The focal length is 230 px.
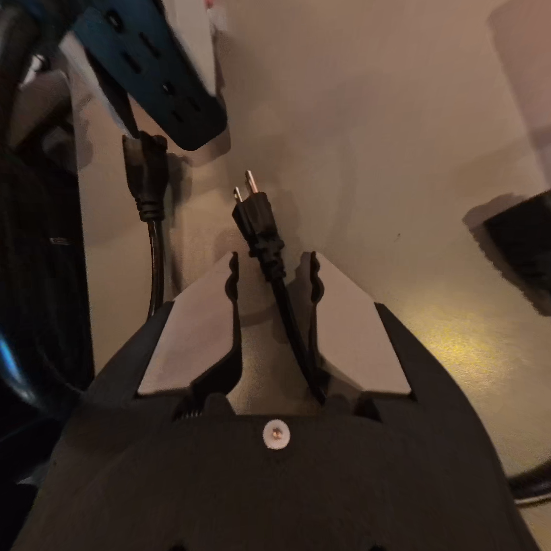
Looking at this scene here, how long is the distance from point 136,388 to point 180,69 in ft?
0.475

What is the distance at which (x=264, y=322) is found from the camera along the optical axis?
0.534ft

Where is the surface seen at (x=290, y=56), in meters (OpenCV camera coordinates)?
(0.011, -0.165, 0.174)

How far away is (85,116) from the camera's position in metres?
0.229

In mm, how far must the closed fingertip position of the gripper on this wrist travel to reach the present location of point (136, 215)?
137

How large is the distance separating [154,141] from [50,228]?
20.7cm

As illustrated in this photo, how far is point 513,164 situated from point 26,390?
0.455 metres

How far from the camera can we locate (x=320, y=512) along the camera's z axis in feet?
0.131

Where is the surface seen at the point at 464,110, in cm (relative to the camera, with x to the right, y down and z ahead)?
(11.4, -10.0, 14.0)

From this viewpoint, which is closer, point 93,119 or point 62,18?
point 62,18

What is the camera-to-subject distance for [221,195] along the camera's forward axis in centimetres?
18.1

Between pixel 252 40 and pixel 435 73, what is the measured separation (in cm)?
14.0

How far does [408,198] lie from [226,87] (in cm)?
16.7

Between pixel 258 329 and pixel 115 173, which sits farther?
pixel 115 173

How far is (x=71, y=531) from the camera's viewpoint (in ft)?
0.124

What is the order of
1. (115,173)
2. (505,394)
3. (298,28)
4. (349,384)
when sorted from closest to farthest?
(349,384) → (505,394) → (298,28) → (115,173)

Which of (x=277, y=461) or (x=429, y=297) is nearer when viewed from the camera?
(x=277, y=461)

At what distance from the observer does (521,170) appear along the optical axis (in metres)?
0.129

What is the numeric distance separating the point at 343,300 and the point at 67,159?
57.7 cm

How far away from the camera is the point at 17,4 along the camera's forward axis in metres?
0.060

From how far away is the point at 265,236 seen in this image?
0.145 metres

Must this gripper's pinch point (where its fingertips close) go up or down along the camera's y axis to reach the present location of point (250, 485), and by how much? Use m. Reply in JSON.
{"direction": "down", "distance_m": 0.053}

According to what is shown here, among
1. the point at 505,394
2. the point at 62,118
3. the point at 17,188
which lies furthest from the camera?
the point at 62,118

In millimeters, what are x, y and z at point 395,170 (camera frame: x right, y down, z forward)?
(76, -67, 148)

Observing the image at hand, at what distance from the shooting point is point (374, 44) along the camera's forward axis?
15.8cm

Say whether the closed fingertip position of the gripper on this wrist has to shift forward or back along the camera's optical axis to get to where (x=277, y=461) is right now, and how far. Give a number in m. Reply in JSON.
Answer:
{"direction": "back", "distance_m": 0.107}

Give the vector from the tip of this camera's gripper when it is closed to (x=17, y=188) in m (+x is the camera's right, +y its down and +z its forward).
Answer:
(-0.290, -0.083, 0.108)
